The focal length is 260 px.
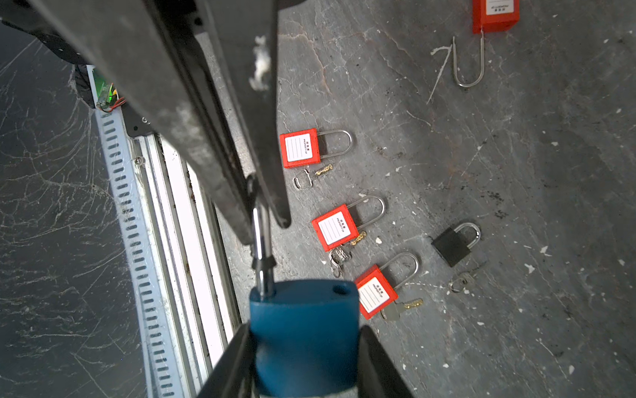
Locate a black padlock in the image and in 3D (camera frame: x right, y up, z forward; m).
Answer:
[453,244], at (0.153, -0.048, 0.301)

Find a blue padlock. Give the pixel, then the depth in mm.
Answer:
(305,337), 83 mm

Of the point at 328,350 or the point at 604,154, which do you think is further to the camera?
the point at 604,154

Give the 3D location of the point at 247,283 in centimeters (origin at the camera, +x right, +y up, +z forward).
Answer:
(-9.3, -10.2, 33.3)

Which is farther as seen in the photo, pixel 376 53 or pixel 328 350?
pixel 376 53

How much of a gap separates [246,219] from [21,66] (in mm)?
528

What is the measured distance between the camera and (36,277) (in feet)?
1.17

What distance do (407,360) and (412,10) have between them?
394mm

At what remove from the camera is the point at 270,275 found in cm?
8.3

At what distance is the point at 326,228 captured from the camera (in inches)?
11.87

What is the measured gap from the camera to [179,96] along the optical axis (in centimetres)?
5.9

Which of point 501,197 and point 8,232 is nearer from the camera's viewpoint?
point 501,197

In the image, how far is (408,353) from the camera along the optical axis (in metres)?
0.32

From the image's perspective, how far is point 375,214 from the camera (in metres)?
0.32

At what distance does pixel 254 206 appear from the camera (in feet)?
0.27

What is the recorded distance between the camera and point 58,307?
353mm

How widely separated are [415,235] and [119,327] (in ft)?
1.35

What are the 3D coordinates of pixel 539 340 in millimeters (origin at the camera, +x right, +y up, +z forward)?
(249, -148, 307)

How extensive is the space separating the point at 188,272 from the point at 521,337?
0.41 metres
